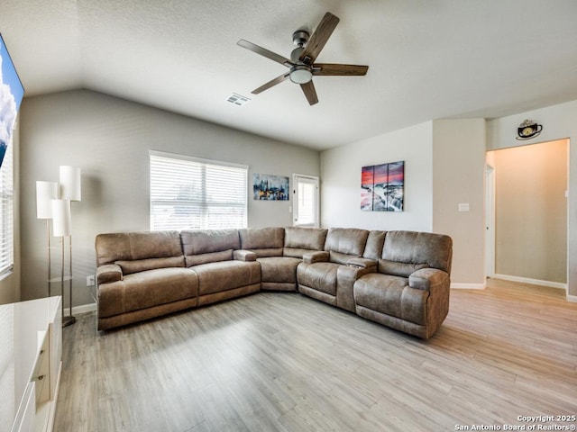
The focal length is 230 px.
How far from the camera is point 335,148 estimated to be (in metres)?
5.66

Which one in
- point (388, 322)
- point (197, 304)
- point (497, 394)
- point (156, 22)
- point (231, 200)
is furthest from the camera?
point (231, 200)

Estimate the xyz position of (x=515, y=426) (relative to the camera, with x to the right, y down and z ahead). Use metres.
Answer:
(1.33, 1.23, 1.35)

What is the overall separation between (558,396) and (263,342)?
2.18 m

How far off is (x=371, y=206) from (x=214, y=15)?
4034 mm

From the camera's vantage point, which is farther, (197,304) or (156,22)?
(197,304)

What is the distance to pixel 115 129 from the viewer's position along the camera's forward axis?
3213 mm

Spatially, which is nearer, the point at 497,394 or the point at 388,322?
the point at 497,394

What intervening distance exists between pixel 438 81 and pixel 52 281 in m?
5.24

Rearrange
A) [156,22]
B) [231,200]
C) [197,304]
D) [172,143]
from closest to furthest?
1. [156,22]
2. [197,304]
3. [172,143]
4. [231,200]

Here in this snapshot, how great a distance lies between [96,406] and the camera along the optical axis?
1.49 m

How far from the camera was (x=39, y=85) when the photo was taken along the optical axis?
258 centimetres

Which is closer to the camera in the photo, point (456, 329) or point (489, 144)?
point (456, 329)

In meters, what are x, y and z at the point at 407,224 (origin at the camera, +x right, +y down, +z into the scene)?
(2.23, 0.16, 4.32)

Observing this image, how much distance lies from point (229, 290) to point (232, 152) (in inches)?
100

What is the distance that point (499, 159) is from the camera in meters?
4.50

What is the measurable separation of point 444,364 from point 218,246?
10.4 ft

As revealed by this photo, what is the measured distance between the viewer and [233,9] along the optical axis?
5.87 ft

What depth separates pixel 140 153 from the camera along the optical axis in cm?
341

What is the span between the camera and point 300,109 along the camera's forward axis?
3.59 m

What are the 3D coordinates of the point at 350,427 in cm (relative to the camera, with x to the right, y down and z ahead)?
(36, 123, 134)

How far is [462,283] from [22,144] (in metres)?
6.46

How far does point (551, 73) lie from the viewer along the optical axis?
2582mm
